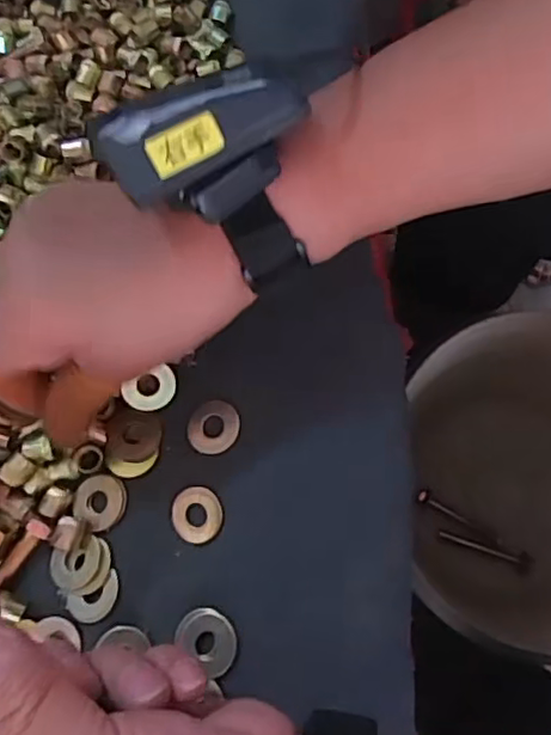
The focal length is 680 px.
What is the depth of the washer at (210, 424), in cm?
31.2
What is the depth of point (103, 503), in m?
0.304
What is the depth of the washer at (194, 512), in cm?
30.0
